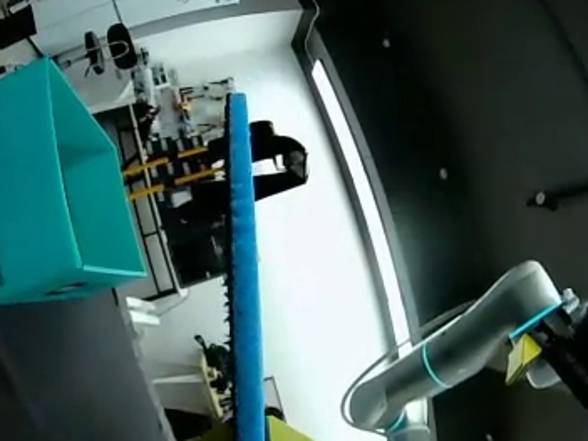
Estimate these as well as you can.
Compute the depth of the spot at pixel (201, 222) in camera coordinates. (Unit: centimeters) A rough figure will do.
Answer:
252 cm.
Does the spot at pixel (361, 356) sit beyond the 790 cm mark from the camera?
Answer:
Nope.
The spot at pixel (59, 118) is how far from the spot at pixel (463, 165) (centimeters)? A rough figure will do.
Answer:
306 cm.
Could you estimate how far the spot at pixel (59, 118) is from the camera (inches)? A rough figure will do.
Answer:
19 in.
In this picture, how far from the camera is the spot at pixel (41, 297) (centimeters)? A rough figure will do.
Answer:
39 cm.
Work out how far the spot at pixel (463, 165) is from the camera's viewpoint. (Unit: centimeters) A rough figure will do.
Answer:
288 cm.
